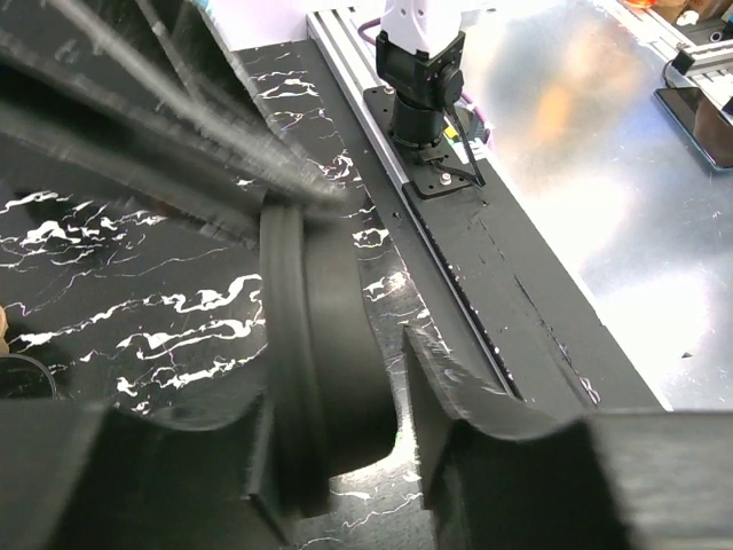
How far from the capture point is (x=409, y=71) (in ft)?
1.477

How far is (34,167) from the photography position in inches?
3.52

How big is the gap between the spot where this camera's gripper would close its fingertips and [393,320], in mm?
294

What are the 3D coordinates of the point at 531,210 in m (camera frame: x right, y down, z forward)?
(0.193, -0.081, 0.524)

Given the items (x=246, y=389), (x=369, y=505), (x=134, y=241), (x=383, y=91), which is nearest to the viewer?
(x=246, y=389)

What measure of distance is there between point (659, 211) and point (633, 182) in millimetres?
49

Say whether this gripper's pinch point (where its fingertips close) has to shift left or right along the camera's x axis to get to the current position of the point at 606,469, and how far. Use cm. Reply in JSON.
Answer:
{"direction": "right", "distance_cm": 2.2}

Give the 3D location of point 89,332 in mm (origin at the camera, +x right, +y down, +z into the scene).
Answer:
(-261, 50, 415)

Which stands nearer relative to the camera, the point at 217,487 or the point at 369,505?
the point at 217,487

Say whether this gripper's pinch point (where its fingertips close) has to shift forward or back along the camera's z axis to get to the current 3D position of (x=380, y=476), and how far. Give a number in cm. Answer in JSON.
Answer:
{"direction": "forward", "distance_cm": 21.9}

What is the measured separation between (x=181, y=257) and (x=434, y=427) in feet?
1.380

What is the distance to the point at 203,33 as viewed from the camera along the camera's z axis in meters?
0.122

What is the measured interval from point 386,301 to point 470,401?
36.8cm

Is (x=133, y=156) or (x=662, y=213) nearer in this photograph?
(x=133, y=156)

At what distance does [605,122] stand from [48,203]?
2.320 feet

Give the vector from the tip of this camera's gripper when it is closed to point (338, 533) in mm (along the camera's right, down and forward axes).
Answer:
(-21, 178, 196)

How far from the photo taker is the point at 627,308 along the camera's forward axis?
462 millimetres

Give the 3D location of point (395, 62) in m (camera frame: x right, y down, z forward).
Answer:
(0.028, -0.222, 0.456)

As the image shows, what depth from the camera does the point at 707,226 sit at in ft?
1.729

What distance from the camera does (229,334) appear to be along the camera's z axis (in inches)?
16.66

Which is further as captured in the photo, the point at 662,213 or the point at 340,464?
the point at 662,213

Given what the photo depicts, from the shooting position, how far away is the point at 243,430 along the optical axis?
0.224ft

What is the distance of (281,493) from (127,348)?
370mm

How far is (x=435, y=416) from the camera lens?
103mm

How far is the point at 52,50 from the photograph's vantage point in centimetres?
8.1

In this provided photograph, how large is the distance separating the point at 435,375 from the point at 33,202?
1.818 feet

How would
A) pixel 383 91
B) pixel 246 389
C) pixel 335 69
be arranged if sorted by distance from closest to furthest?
pixel 246 389, pixel 383 91, pixel 335 69
